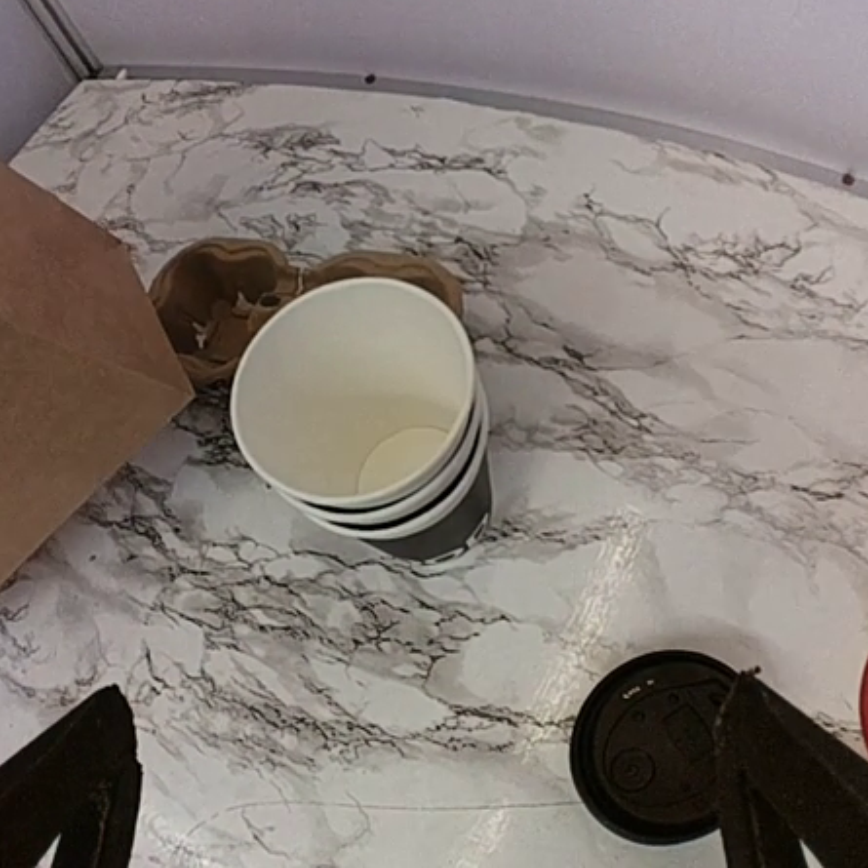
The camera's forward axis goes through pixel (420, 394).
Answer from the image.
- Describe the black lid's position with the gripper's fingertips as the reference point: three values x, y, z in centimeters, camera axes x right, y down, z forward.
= (9.2, 9.1, 15.3)
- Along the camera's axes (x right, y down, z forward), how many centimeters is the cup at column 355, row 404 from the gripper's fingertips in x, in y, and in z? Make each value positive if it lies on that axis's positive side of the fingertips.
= (-3.0, -4.7, 20.6)
